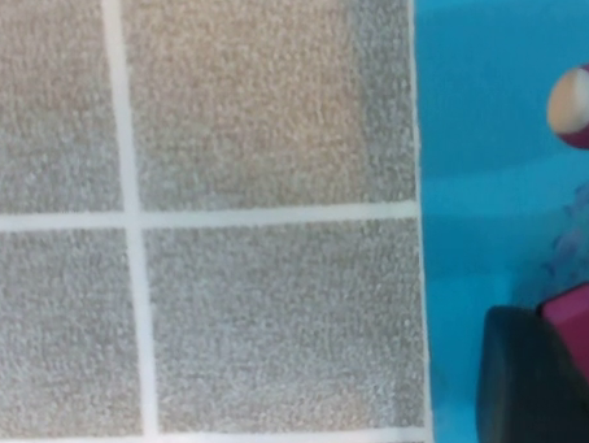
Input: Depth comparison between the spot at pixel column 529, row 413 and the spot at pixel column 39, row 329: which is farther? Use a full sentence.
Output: Measured from the camera, the farther of the spot at pixel column 529, row 413 and the spot at pixel column 39, row 329 is the spot at pixel column 39, row 329.
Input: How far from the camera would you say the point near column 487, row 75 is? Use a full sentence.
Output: The point near column 487, row 75 lies at roughly 11.3 cm from the camera.
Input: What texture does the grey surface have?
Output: Fine, speckled and grainy
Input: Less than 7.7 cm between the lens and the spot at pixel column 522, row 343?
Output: No.
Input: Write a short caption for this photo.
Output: A grey surface with white grid lines lies beside a bright blue area, with dark and magenta parts at the right edge.
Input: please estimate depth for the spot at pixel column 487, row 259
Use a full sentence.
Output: Along the camera's viewing axis, the spot at pixel column 487, row 259 is 11.9 cm out.
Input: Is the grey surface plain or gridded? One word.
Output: Gridded
